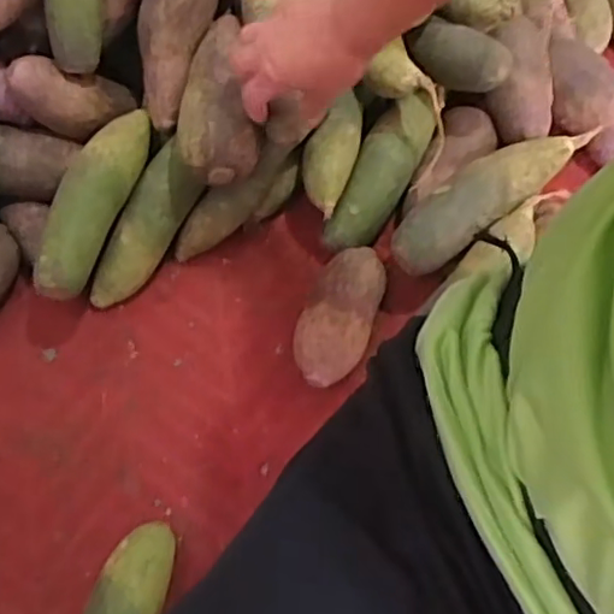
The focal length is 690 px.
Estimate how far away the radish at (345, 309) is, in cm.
65.6
